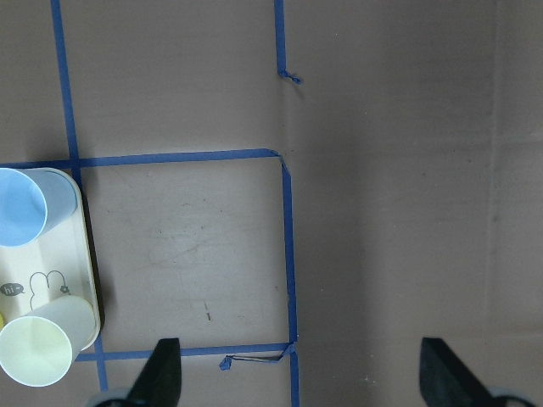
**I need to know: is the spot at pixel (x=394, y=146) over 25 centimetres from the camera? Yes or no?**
Yes

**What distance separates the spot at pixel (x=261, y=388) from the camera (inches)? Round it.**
I'd say 20 inches.

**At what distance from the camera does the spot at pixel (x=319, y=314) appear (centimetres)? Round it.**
The depth is 48 centimetres.

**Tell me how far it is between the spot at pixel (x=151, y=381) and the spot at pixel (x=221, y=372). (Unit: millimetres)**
411 millimetres

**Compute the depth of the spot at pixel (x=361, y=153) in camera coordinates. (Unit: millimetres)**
Looks like 452 millimetres.

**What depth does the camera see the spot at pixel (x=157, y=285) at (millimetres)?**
I'd estimate 474 millimetres.

